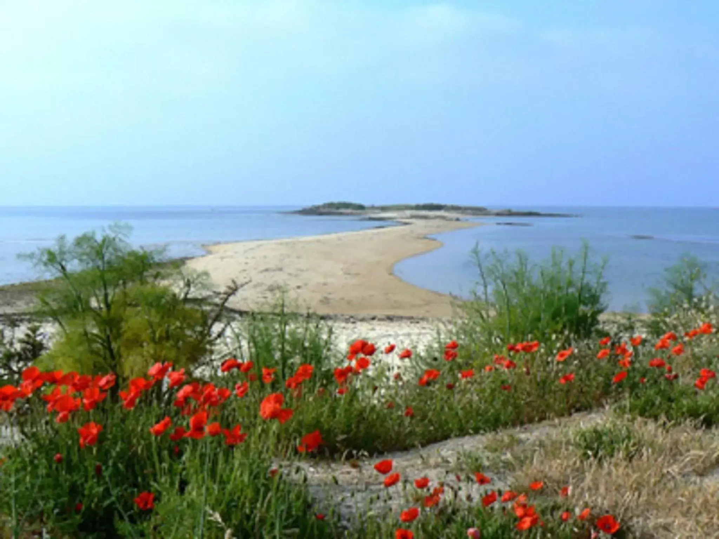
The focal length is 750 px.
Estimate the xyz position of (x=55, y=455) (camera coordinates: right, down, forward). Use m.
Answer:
(-1.37, 0.84, 3.36)

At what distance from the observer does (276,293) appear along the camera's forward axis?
18.3 m

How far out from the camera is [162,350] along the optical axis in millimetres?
5379

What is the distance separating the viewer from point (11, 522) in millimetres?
3107

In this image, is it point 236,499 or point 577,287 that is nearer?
point 236,499

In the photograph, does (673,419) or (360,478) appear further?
(673,419)

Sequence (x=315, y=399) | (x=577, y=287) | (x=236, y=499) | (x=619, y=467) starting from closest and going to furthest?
(x=236, y=499) < (x=619, y=467) < (x=315, y=399) < (x=577, y=287)

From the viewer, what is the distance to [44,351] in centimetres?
719

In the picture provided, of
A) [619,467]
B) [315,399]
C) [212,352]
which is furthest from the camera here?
[212,352]

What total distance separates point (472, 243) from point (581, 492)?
1364 inches

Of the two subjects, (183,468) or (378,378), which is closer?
(183,468)

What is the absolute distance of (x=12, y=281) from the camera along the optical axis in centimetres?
2238

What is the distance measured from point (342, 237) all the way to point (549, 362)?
33653 millimetres

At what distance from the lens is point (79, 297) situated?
222 inches

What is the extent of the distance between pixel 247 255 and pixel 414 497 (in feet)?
83.4

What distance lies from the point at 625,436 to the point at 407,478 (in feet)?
4.30

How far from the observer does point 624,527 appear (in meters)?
3.34

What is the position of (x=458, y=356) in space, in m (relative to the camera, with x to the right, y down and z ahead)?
(0.88, 0.78, 6.68)

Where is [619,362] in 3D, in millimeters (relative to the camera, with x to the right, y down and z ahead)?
(1955, 698, 5609)

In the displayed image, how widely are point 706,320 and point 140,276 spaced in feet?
18.3

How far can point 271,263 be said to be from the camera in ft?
83.3

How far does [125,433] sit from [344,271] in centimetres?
1997

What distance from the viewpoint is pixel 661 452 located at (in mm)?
4074
